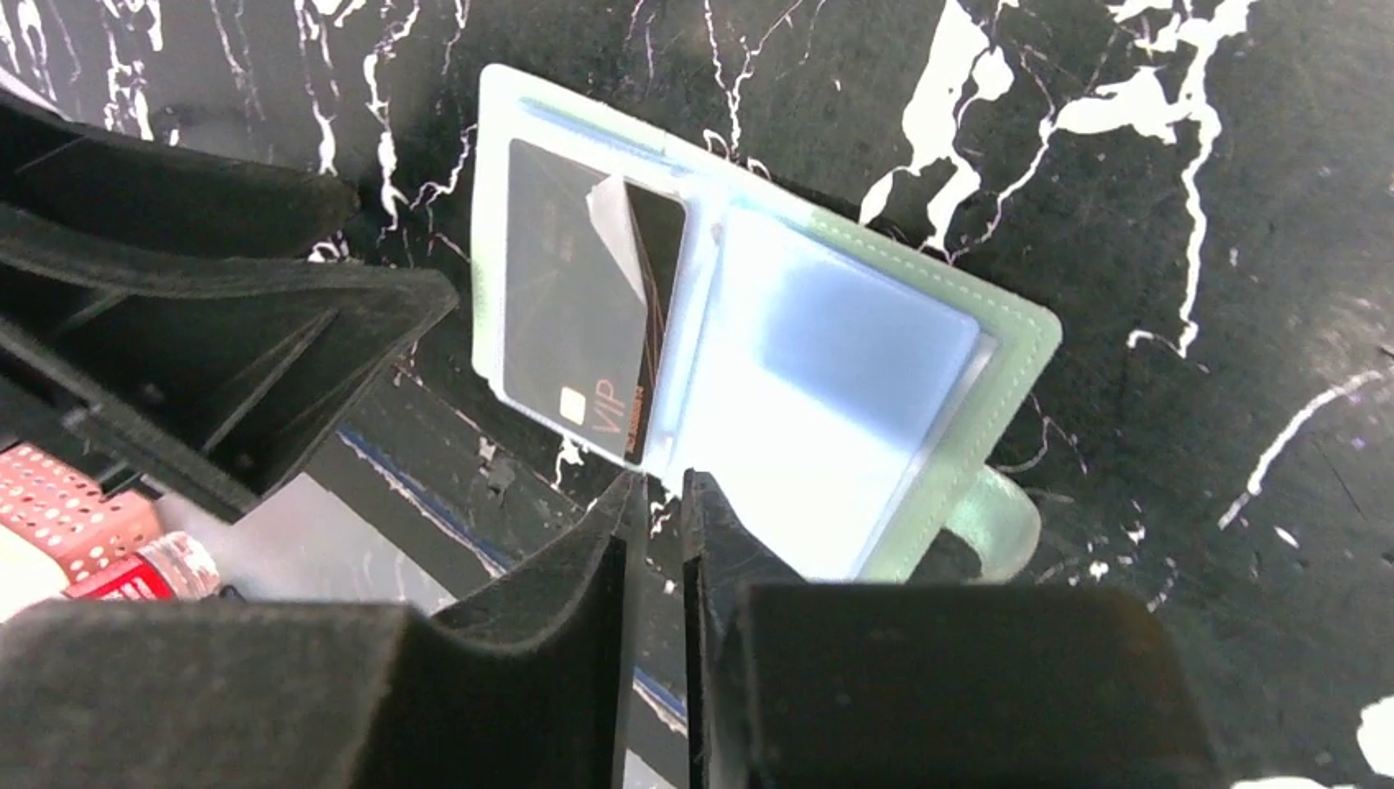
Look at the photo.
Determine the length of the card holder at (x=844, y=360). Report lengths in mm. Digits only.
163

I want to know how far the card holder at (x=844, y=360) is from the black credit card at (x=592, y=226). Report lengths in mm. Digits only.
73

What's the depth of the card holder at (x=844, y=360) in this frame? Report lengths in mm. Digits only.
166

